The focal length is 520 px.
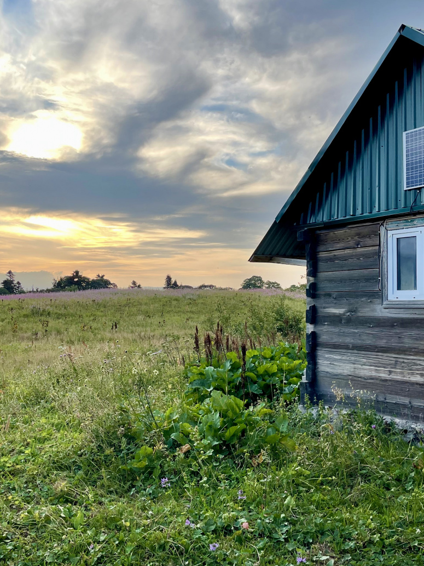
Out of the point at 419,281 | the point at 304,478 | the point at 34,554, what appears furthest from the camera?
the point at 419,281

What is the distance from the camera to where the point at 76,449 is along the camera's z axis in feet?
24.4

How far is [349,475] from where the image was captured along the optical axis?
687cm

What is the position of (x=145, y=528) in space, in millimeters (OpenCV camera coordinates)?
(-704, 2584, 5612)

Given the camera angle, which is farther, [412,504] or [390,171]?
[390,171]

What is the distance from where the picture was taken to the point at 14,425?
8675mm

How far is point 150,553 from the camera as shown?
17.4ft

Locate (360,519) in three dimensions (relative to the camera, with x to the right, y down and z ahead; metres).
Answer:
(1.58, 2.52, 5.78)

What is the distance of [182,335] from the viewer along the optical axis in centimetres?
1867

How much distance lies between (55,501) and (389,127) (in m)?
7.27

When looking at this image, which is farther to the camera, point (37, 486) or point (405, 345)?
point (405, 345)

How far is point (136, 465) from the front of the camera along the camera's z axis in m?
6.83

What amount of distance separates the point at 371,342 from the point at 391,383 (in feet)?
2.36

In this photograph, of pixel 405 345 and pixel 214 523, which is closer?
pixel 214 523

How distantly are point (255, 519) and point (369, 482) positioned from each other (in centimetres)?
171

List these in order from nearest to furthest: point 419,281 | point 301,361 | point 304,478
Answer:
point 304,478
point 419,281
point 301,361

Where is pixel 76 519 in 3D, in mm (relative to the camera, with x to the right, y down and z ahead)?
(-1473, 2548, 5715)

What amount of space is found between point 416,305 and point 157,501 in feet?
15.6

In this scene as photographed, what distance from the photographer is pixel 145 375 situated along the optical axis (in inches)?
420

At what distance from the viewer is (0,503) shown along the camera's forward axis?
611 cm

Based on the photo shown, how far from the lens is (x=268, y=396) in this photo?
10363 mm

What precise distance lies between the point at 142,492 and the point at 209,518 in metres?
1.12

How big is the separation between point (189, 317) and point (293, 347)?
480 inches
